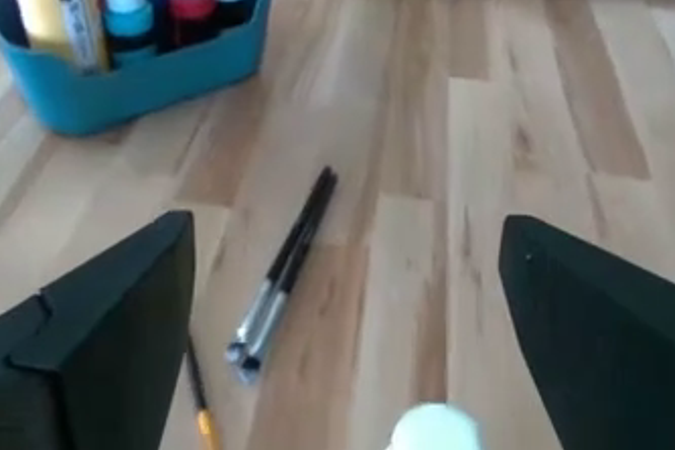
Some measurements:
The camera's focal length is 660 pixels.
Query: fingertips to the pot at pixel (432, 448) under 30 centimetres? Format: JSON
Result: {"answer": true}
